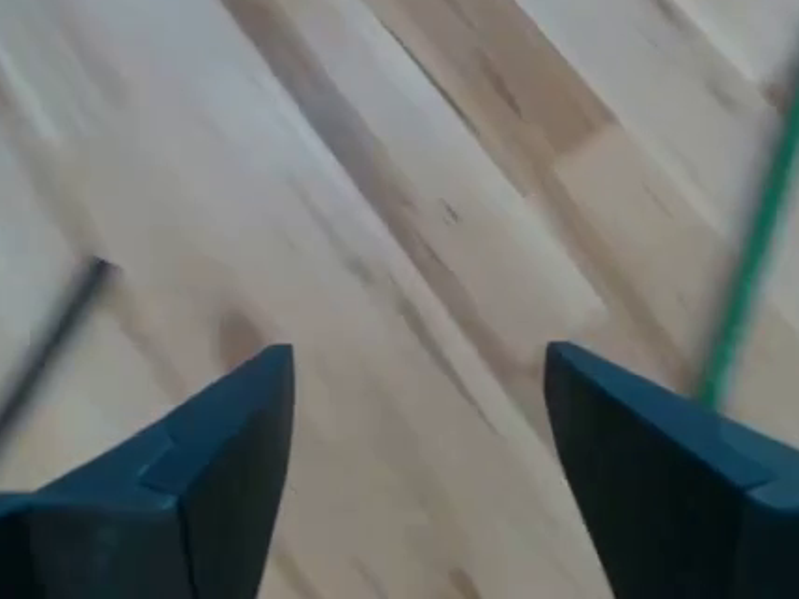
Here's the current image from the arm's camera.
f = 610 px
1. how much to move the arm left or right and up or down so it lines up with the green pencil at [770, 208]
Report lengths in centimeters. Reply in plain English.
12.3 cm to the right and 0.3 cm up, roughly.
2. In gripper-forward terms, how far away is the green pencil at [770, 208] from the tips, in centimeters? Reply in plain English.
I'd say 9.7 cm.
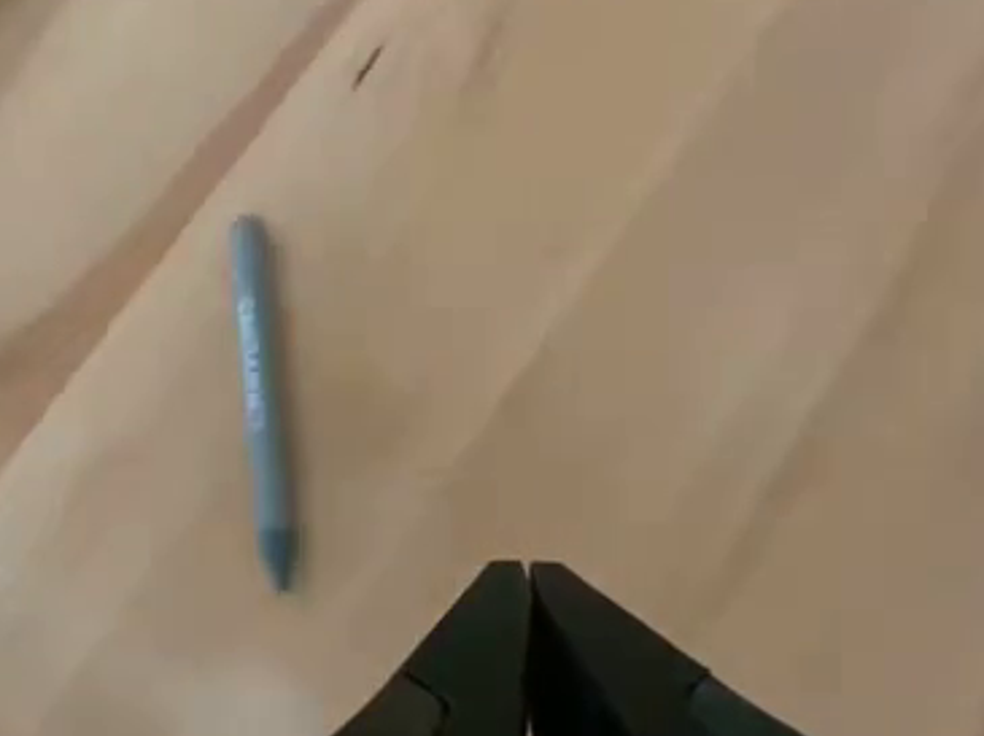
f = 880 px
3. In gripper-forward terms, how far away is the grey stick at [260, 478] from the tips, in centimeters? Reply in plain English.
I'd say 9.9 cm.
